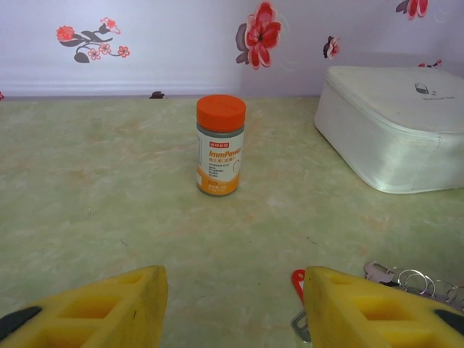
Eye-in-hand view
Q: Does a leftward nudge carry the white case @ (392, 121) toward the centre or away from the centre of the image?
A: Toward the centre.
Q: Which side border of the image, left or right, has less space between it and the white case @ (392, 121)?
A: Right.
